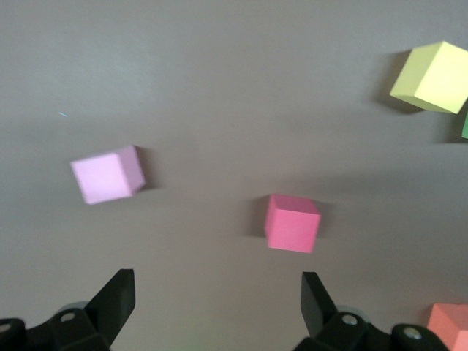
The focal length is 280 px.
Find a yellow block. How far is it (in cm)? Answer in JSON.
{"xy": [433, 77], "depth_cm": 32.5}
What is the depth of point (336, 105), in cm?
39.4
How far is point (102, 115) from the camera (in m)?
0.403
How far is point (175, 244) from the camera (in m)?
0.464
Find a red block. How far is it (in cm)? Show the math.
Pixel: (292, 223)
Endpoints: (288, 250), (296, 197)
Span in the image = √((296 − 288)² + (250 − 197)²) = 54 px
Physical span ≈ 7.8 cm
Distance = focal length × physical span / span in the image = 280 × 7.8 / 54 = 40.4 cm
